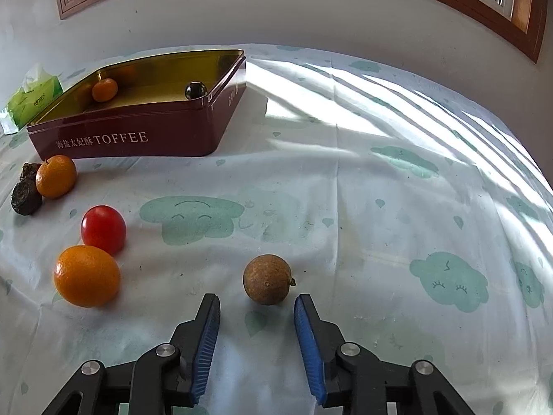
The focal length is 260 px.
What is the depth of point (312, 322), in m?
0.094
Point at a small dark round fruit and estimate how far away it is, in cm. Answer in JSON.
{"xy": [268, 275], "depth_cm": 11.6}
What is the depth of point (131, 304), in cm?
12.9
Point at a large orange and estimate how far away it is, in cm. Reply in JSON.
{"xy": [87, 277], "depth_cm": 10.9}
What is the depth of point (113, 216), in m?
0.138
